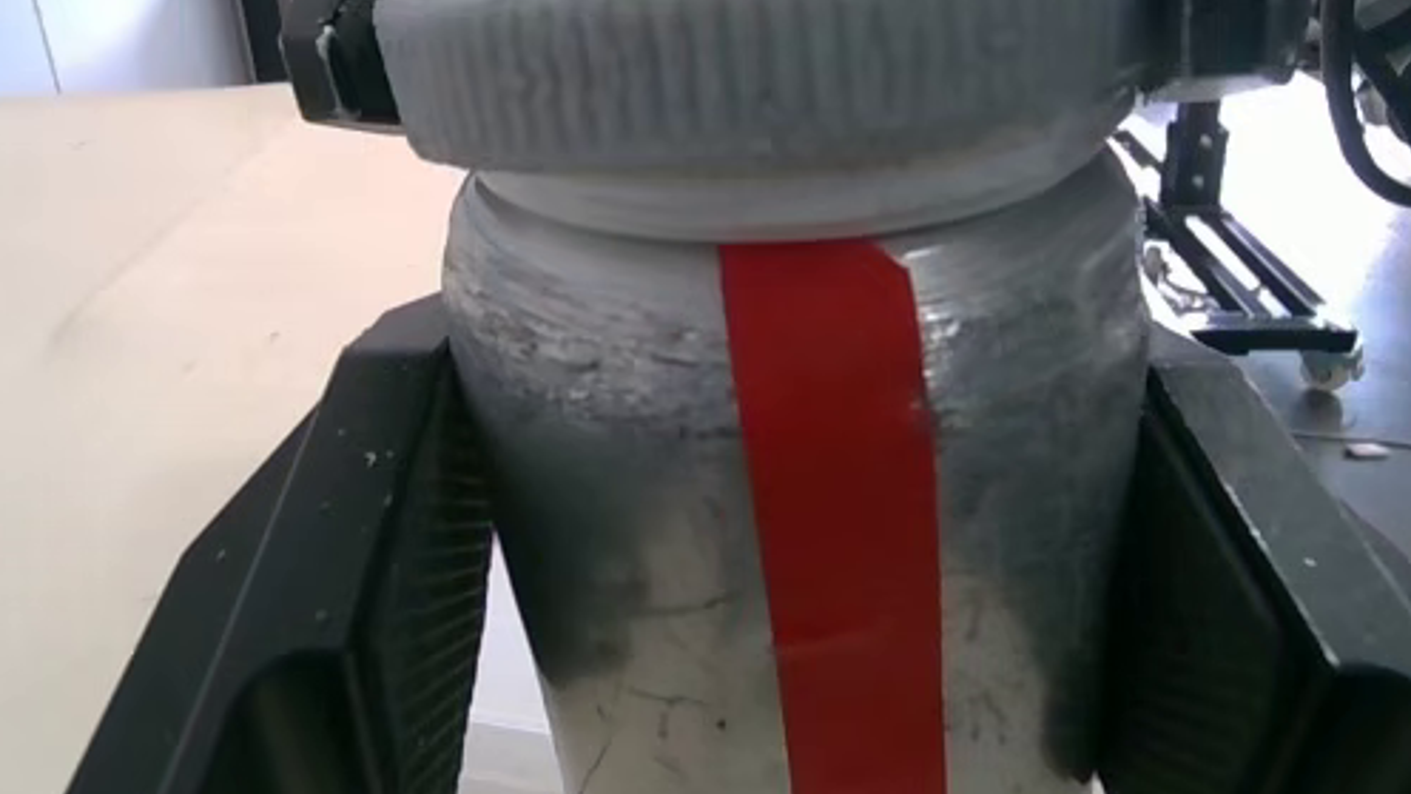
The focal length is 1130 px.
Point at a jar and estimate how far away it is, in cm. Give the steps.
Location: (795, 644)
Edges: (462, 385), (1142, 385)
Apparent size = 1142 - 462 = 680 px
Actual size ≈ 4.3 cm
Depth = focal length · actual size / apparent size = 1130 · 4.3 / 680 = 7.1 cm
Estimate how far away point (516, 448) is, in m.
0.071
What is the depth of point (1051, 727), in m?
0.073
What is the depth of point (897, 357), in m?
0.060
